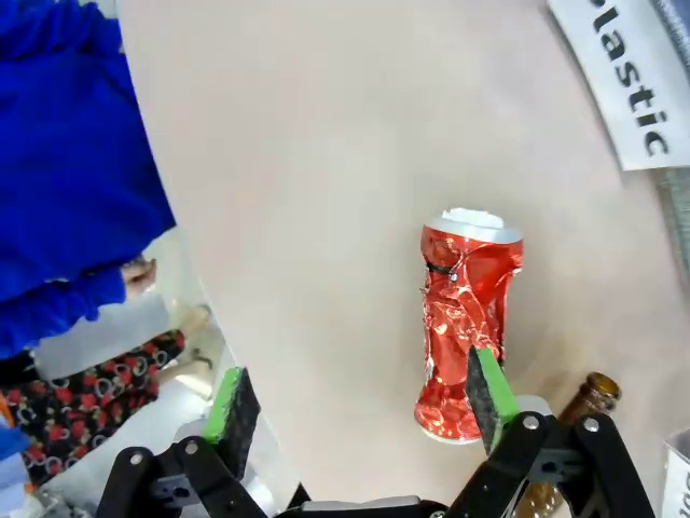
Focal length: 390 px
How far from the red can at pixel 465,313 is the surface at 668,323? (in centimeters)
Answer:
14.6 cm.
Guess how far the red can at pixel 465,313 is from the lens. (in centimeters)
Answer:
19.3 cm.
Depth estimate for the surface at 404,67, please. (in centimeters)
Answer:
21.4 cm.
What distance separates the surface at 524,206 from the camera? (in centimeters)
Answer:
20.8 cm.
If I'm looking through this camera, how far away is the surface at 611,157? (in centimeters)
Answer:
18.3 cm.
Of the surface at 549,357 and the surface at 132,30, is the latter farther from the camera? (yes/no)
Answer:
Yes.
